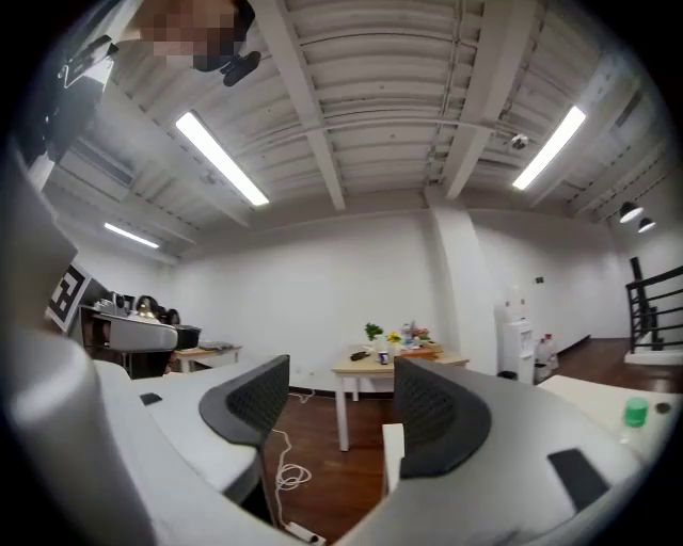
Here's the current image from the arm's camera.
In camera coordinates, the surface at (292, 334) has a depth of two hundred twenty-two centimetres.
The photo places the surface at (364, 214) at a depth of two hundred thirty-eight centimetres.
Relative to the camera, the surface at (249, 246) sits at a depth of two hundred sixty-eight centimetres.
